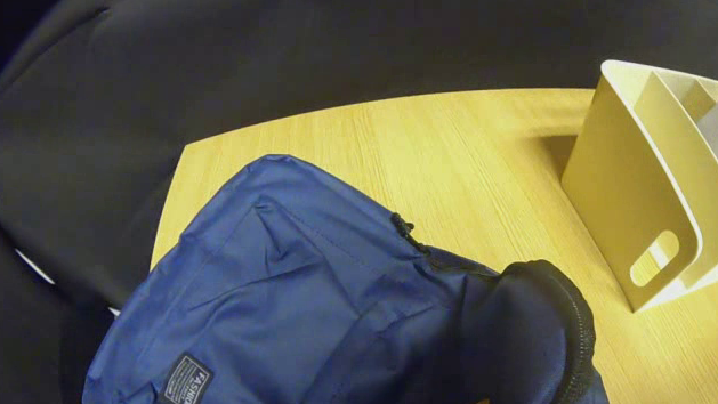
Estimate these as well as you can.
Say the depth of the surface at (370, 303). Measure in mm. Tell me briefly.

Approximately 278 mm.

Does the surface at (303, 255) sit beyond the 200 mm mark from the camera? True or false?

True.

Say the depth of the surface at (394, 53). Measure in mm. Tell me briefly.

The camera is 525 mm from the surface at (394, 53).

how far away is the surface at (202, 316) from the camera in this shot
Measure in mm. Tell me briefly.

Looks like 272 mm.

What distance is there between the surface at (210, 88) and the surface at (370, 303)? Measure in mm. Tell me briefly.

Around 452 mm.

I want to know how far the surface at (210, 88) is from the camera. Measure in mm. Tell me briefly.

515 mm or so.

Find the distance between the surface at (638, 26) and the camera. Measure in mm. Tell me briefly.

Around 452 mm.

